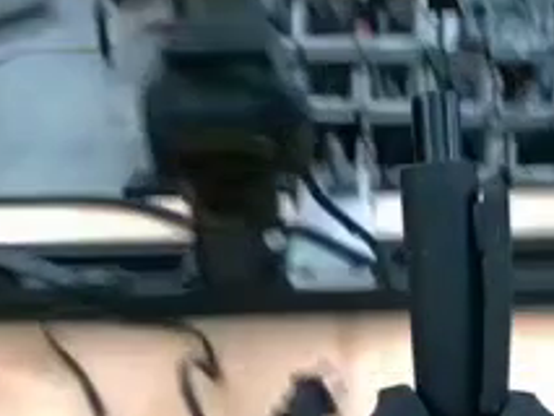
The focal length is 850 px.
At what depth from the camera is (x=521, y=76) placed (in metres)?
2.02

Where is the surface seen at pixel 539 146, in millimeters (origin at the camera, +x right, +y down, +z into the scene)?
(658, -153, 2064)

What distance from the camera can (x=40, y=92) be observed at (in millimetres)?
4047

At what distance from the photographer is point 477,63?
203.6 centimetres

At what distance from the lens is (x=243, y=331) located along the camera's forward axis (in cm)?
48.4

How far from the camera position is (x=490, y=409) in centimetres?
9.6

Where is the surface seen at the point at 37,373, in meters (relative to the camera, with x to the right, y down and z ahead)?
(-0.127, 0.089, 0.461)

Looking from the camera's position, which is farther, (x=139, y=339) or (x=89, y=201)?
(x=89, y=201)

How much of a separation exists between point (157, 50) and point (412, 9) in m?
1.70

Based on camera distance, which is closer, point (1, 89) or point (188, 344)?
point (188, 344)

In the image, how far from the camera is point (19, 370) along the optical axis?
1.526 feet

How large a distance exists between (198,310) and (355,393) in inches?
4.76

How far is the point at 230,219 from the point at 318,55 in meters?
1.66

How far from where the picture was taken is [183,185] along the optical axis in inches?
19.04

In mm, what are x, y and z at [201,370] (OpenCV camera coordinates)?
(-39, 87, 450)

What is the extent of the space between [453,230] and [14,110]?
12.758ft

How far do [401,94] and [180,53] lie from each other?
5.449 feet

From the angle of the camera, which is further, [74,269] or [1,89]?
[1,89]

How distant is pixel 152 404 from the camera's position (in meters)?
0.42

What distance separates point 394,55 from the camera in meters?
2.05

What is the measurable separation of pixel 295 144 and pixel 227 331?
113mm

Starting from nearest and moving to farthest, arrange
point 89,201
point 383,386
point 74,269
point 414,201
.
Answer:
point 414,201 < point 383,386 < point 74,269 < point 89,201

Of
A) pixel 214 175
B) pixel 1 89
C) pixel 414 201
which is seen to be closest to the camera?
pixel 414 201
